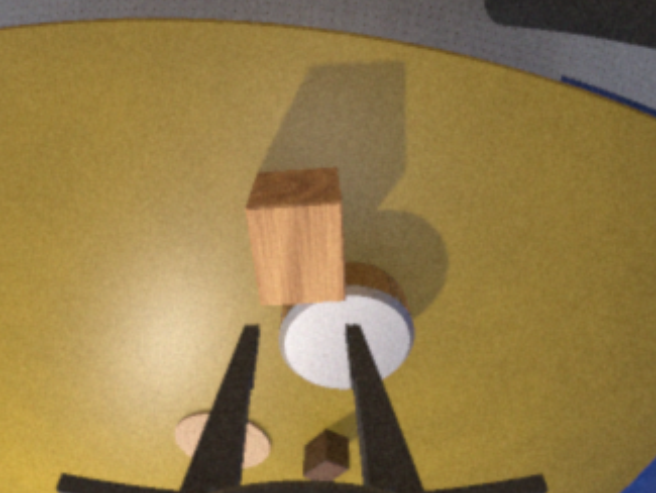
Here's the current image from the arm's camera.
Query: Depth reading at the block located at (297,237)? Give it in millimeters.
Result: 207 millimetres.
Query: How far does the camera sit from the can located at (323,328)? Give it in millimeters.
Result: Roughly 254 millimetres.
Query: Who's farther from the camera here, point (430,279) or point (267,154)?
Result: The more distant is point (430,279).
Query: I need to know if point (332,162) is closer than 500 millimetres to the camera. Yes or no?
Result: Yes
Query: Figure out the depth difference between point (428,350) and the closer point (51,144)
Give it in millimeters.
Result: That's about 87 millimetres.
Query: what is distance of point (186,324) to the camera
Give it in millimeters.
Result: Approximately 296 millimetres.
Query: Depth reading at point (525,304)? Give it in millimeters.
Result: Roughly 295 millimetres from the viewpoint.
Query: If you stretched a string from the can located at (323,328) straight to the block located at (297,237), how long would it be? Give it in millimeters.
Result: 72 millimetres or so.
